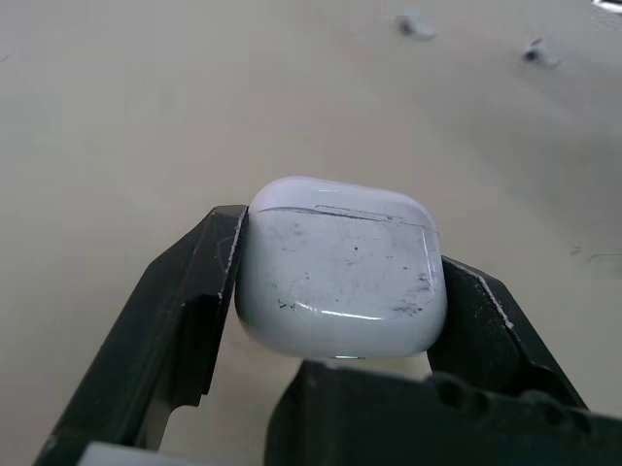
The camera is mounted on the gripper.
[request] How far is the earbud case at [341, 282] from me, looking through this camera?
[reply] About 3.2 in.
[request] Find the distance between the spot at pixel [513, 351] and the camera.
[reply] About 2.6 in.
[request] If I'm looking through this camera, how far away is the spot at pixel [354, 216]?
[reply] About 3.5 in.
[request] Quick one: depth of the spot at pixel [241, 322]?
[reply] About 3.2 in.
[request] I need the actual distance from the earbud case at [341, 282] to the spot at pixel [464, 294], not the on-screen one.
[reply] About 1.1 in.
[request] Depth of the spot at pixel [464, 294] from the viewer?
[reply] About 3.2 in.
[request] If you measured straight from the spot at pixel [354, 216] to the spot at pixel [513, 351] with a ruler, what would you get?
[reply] About 1.6 in.
